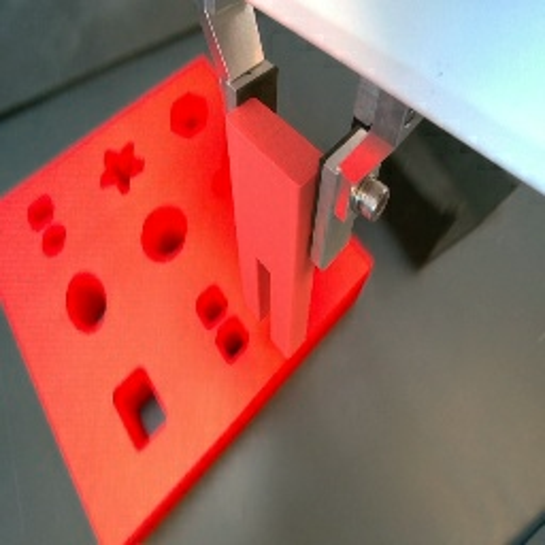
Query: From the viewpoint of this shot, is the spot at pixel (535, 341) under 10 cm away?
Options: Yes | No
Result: No
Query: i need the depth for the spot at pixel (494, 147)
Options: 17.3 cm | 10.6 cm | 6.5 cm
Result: 6.5 cm
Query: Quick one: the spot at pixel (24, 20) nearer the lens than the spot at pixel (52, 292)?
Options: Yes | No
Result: No
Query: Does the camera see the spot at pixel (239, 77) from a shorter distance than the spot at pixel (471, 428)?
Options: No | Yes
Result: Yes
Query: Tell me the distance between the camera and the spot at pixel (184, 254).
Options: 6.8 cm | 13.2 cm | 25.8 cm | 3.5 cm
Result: 25.8 cm
